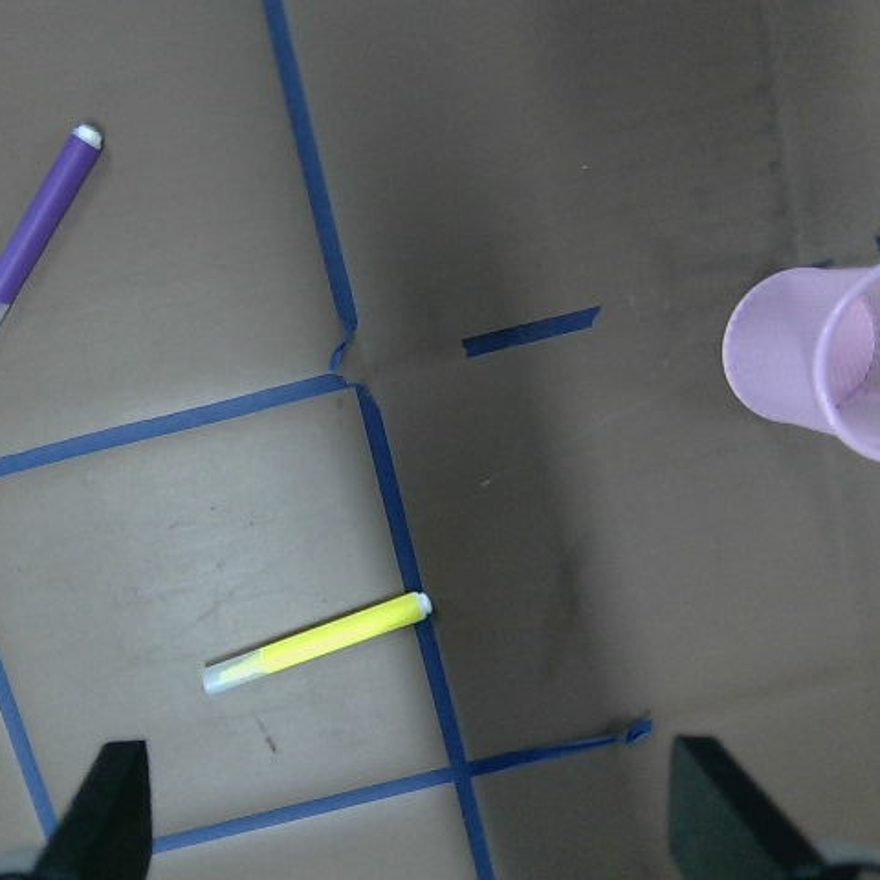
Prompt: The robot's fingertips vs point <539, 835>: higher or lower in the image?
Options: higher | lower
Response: higher

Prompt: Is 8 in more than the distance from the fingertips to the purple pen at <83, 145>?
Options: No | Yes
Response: No

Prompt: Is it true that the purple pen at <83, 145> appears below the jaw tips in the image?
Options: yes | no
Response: no

